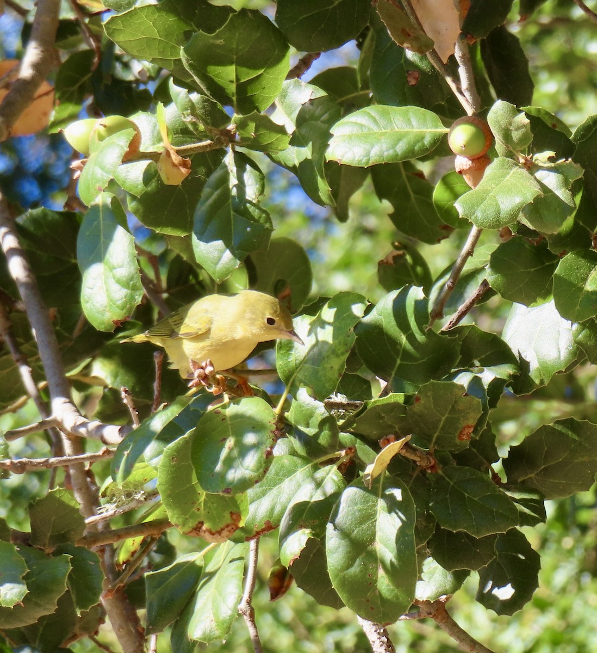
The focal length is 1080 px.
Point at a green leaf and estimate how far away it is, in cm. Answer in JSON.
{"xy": [374, 548], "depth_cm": 42.3}
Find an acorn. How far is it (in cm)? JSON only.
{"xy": [470, 137], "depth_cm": 45.6}
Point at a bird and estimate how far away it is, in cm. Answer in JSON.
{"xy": [218, 332], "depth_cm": 59.7}
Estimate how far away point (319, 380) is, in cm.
44.7
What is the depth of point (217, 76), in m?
0.48
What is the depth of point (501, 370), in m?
0.48
